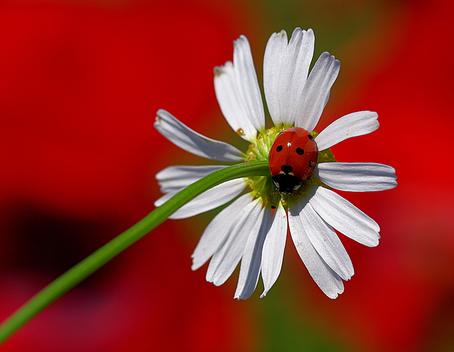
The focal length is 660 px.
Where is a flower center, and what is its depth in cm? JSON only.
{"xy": [267, 182], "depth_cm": 7.3}
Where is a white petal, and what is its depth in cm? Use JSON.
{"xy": [295, 73], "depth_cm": 6.8}
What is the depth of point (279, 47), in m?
0.069
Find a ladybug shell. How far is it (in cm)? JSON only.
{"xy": [292, 158], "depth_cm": 6.4}
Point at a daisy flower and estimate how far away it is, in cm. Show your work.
Location: (261, 196)
Edge pixels: (267, 290), (272, 36)
Apparent span = sqrt((272 - 267)^2 + (290 - 36)^2) = 254 px
Real span: about 2.7 cm
Depth = focal length * real span / apparent span = 660 * 2.7 / 254 = 7.0 cm
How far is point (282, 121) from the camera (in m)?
0.072
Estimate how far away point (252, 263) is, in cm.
7.0
